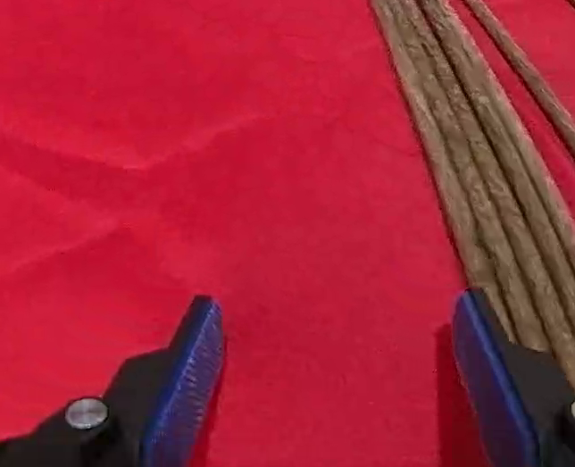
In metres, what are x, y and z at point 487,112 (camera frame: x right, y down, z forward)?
(0.068, -0.041, 0.175)

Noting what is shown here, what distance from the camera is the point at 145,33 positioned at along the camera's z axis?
0.670 feet

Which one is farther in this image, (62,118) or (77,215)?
(62,118)

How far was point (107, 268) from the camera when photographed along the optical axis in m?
0.147

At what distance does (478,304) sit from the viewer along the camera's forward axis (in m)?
0.108

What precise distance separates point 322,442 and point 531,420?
0.191ft

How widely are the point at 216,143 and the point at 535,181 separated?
0.101m

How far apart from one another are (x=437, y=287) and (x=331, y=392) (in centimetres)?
4.1

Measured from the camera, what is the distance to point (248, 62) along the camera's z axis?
0.194 meters

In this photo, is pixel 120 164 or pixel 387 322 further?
pixel 120 164

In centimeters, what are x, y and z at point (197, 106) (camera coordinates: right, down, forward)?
(-3.1, -4.2, 18.1)

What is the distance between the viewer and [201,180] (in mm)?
164

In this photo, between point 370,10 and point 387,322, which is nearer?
point 387,322

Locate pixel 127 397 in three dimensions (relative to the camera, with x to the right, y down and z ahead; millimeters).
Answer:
(-27, 28, 88)

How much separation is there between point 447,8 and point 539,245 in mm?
116

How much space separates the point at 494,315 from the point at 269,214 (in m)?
0.074

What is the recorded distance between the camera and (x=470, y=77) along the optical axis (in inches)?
7.28

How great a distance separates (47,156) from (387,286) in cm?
11.5

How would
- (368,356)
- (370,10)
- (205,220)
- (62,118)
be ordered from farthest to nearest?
1. (370,10)
2. (62,118)
3. (205,220)
4. (368,356)

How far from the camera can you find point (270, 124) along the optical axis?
6.96 inches

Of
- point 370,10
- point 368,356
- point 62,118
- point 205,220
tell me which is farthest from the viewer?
point 370,10

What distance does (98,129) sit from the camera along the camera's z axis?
0.175 m

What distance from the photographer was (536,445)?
0.072 meters
